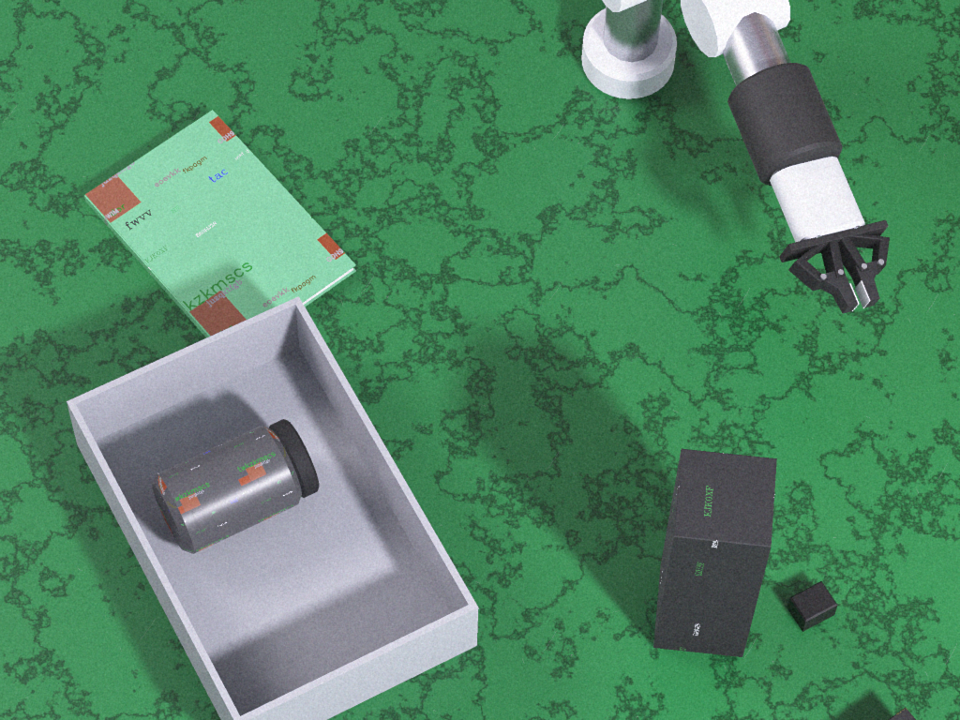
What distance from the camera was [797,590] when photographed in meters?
2.236

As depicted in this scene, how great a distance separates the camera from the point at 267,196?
2383 mm

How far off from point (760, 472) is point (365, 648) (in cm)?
35.5

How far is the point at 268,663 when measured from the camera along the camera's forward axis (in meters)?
2.197

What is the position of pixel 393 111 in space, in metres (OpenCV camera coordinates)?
(-0.074, -0.211, 2.436)

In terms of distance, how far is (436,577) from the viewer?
221.3 cm

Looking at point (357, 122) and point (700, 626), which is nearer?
point (700, 626)

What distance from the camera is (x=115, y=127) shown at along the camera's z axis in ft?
7.953

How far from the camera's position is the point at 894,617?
2.226 m

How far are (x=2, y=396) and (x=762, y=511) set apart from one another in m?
0.646

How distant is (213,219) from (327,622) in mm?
369

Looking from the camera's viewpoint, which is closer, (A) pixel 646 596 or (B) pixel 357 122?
(A) pixel 646 596

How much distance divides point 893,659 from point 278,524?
48.8 cm

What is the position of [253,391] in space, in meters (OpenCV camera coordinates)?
(-0.182, 0.025, 2.306)

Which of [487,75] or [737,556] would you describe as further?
[487,75]

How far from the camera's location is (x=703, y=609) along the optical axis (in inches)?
84.08

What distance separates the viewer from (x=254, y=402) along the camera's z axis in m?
2.301
